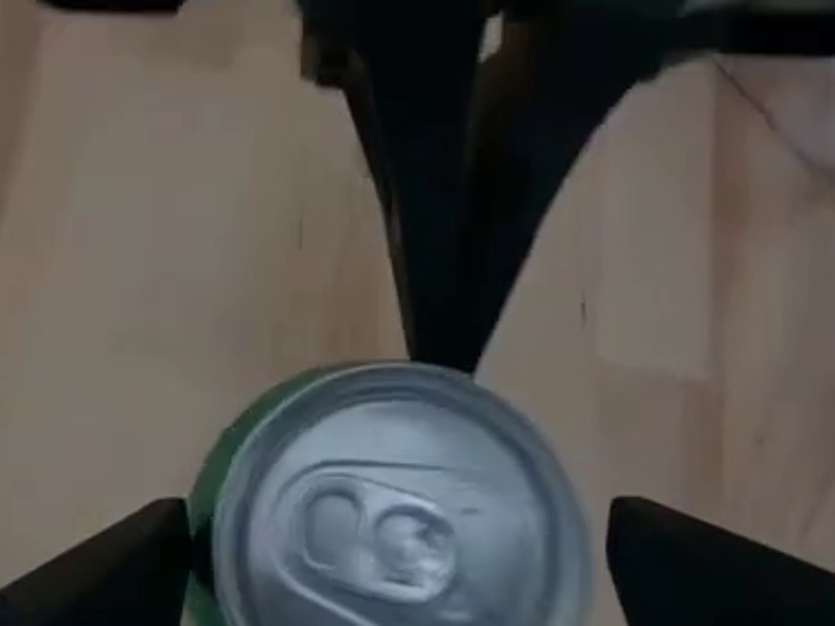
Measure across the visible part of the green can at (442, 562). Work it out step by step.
True span ≈ 5.7 cm
Edges: (210, 562), (588, 562)
Span in the image = 588 - 210 = 378 px
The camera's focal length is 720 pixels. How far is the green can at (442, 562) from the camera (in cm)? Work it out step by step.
Distance = focal length * true span / span in the image = 720 * 5.7 / 378 = 10.9 cm
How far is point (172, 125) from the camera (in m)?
0.247
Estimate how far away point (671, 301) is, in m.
0.254
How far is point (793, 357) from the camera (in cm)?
25.4
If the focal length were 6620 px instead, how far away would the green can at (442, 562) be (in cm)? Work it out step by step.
Distance = focal length * true span / span in the image = 6620 * 5.7 / 378 = 99.8 cm
